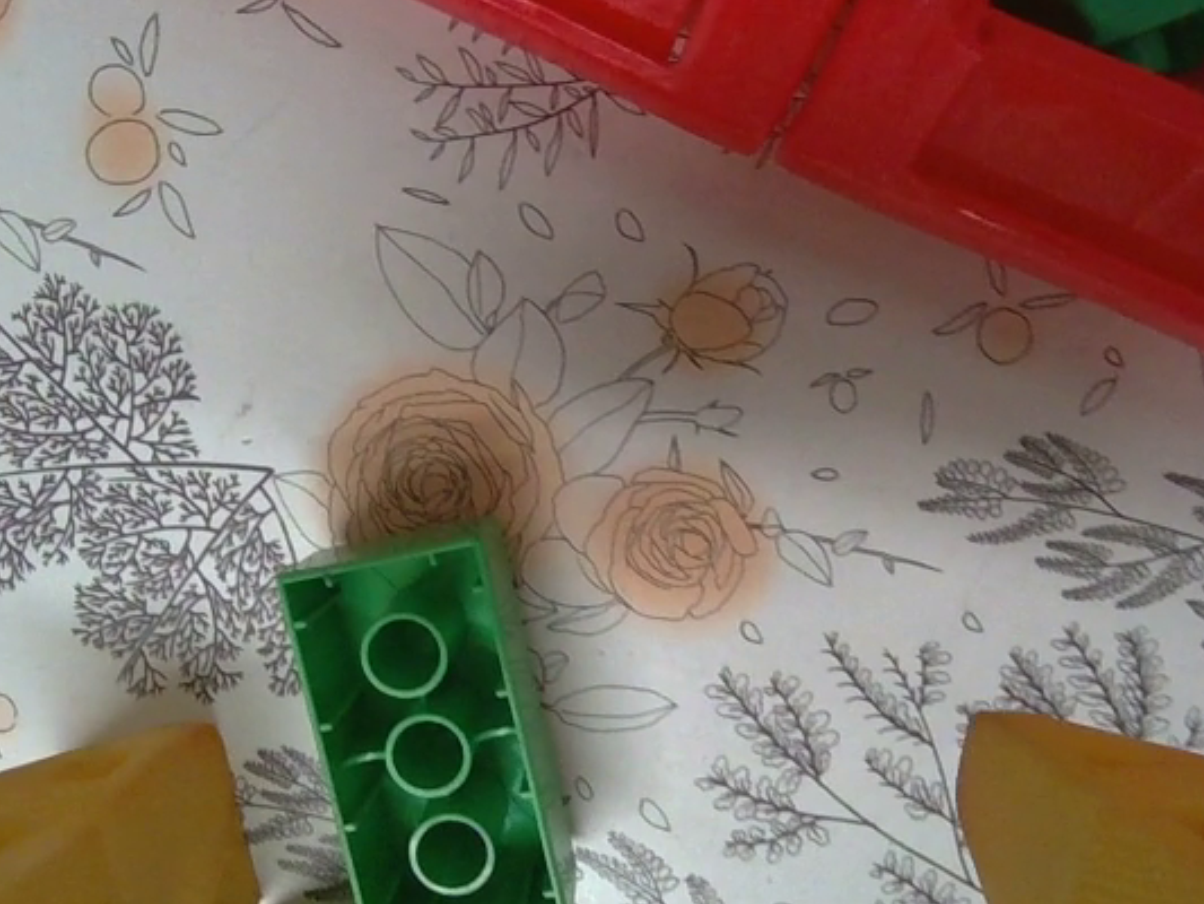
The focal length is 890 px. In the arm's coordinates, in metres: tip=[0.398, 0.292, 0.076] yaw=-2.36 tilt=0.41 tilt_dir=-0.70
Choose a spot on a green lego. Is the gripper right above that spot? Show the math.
Green lego: at (425, 713)
Where the gripper would land: (605, 619)
Gap right in the image ≈ -0.027 m
Gap up in the image ≈ -0.009 m
Image right, in the arm's axes = (cos(yaw), sin(yaw)) = (cos(-2.36), sin(-2.36)) = (-0.710, -0.704)
Image up, in the arm's axes = (-sin(yaw), cos(yaw)) = (0.704, -0.710)
Move = gap right · image right + gap up · image up = -0.027 · (-0.710, -0.704) + (-0.009) · (0.704, -0.710) = (0.013, 0.025) m
Goal = tip + move = (0.398, 0.292) + (0.013, 0.025) = (0.411, 0.317) m
Distance to move = √(0.013² + 0.025²) = 0.028 m
Lined up (within 0.02 m)? 0.028 ≥ 0.02, so no
